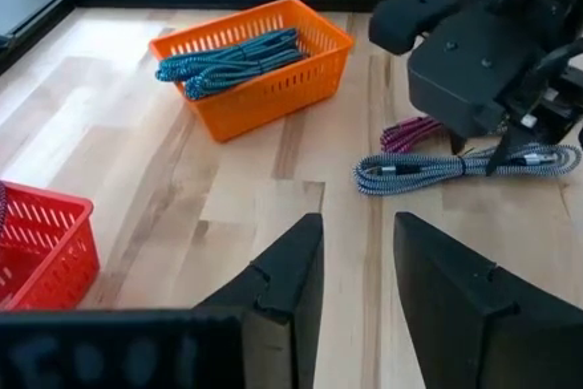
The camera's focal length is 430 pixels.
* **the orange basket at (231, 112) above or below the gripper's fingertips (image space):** above
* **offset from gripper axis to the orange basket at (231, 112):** left by 8.2 cm, down by 3.1 cm
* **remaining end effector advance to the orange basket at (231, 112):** 23.9 cm
